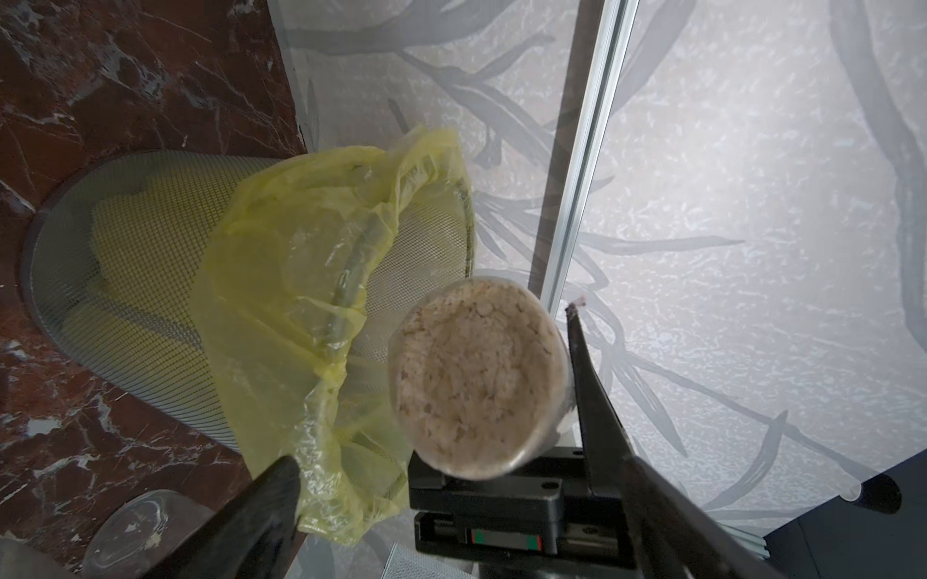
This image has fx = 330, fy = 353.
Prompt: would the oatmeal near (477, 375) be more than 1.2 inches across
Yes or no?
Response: Yes

